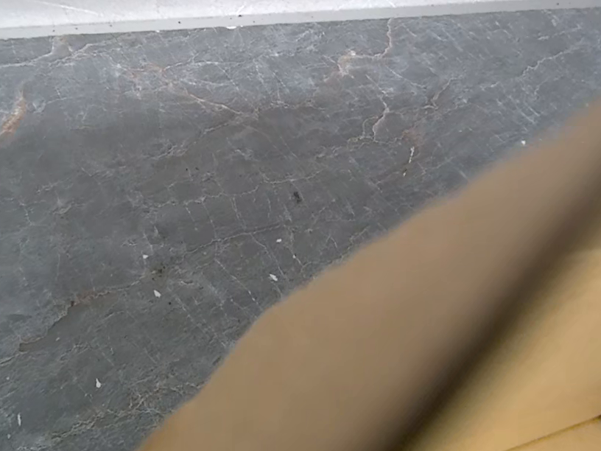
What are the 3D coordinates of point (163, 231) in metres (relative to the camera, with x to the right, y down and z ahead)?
(-0.086, 0.004, 0.301)

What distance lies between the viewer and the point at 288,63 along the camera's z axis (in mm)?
422

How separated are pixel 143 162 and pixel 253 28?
0.172m

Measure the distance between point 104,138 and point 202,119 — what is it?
0.237ft

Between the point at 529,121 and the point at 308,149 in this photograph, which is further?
the point at 529,121

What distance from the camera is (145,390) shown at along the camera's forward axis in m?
0.246

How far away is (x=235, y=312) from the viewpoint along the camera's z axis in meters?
0.286

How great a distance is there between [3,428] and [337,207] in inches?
9.46

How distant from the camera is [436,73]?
18.70 inches

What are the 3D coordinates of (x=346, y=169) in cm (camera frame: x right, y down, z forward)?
(3.1, -3.8, 37.8)

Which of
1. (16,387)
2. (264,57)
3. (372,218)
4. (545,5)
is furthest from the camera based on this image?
(545,5)

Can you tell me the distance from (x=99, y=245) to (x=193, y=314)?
6.9 cm

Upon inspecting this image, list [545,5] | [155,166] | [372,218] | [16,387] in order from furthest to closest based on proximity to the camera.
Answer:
1. [545,5]
2. [372,218]
3. [155,166]
4. [16,387]

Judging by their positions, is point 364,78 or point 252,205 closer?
point 252,205

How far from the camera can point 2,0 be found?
358mm

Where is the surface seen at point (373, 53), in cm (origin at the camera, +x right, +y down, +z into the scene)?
(6.1, -14.1, 46.5)

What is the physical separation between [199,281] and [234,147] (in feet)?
0.350

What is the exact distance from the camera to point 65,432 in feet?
0.730

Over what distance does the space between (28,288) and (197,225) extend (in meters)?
0.106

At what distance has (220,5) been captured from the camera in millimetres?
452

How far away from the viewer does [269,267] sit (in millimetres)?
310

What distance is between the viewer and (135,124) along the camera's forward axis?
13.40 inches
